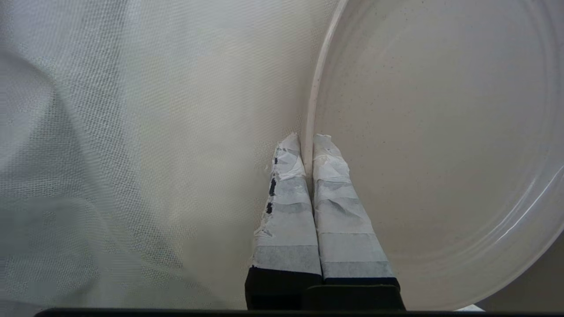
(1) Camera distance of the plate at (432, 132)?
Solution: approx. 0.181 meters
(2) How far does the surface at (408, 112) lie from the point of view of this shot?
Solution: approx. 0.175 meters
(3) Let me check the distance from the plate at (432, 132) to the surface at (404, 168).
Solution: approx. 0.028 meters
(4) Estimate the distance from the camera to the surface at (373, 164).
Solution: approx. 0.181 meters
